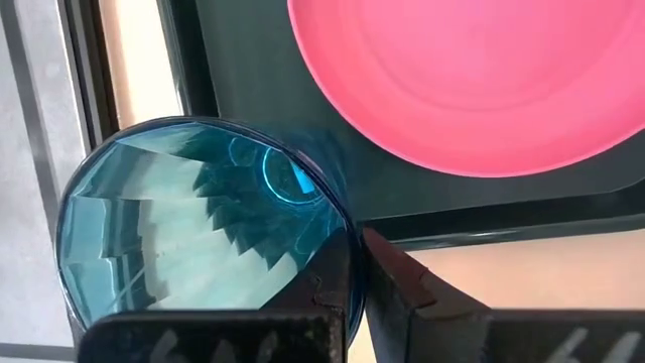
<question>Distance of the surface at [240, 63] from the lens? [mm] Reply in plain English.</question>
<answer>Around 279 mm.</answer>
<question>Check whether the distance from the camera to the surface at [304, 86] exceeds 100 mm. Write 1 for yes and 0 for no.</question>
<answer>1</answer>
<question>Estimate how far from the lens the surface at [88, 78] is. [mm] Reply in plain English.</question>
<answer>Around 281 mm.</answer>
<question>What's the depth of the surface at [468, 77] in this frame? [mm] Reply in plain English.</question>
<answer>That's 236 mm.</answer>
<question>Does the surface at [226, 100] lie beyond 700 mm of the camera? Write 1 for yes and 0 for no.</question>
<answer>0</answer>
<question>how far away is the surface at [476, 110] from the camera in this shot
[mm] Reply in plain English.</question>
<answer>It's roughly 237 mm from the lens.</answer>
